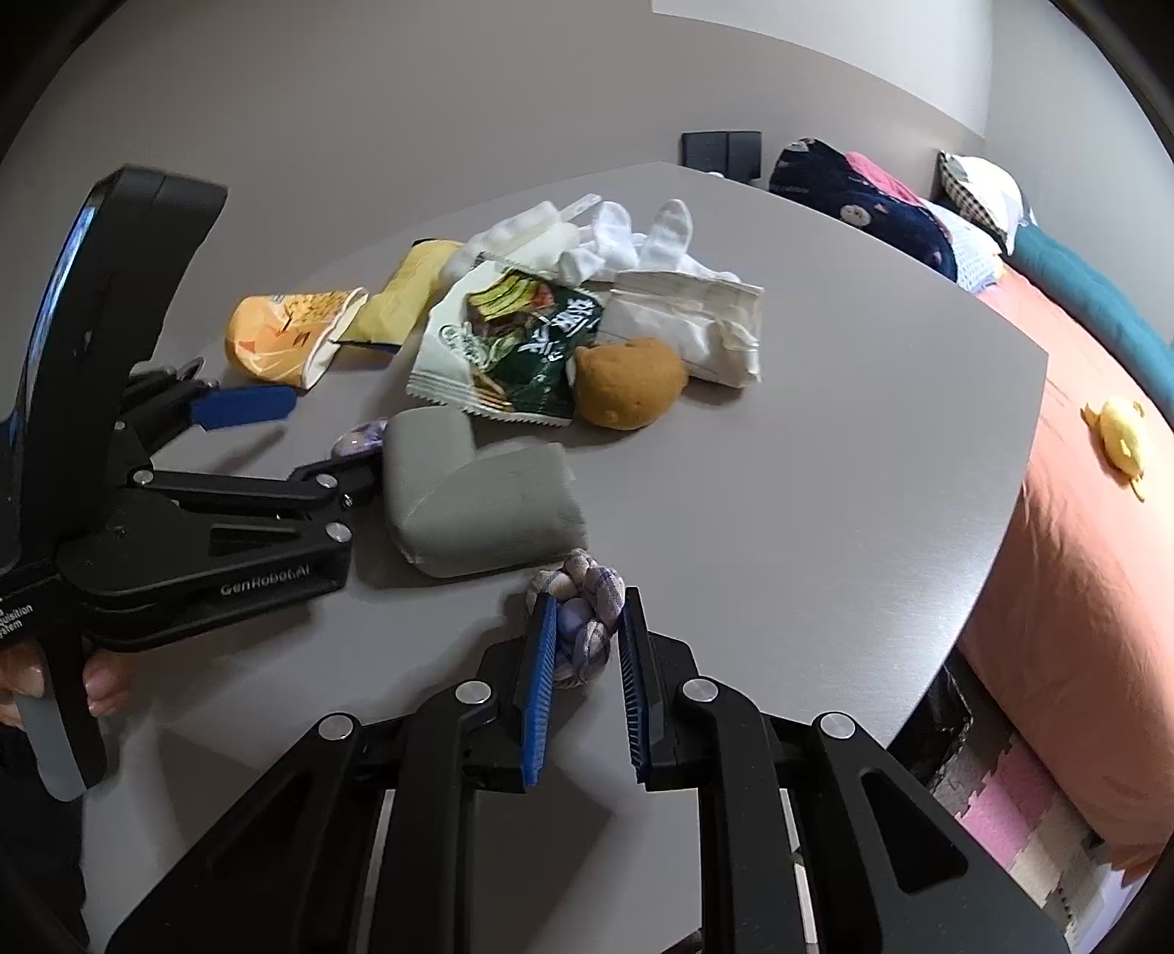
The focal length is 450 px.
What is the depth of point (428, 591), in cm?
14.5
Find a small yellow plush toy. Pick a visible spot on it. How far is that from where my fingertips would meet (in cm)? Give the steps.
Where the fingertips would meet: at (591, 617), depth ≈ 12.9 cm
Small yellow plush toy: at (625, 382), depth ≈ 16.1 cm
Ahead = object depth - fingertip depth = 16.1 - 12.9 = 3.2 cm
Right of the fingertips ≈ 1.3 cm
Down from the fingertips ≈ -7.7 cm
Total distance = sqrt(ahead^2 + right^2 + down^2) = sqrt(3.2^2 + 1.3^2 + (-7.7)^2) = 8.4 cm
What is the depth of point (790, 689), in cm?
11.7
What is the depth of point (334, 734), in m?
0.062
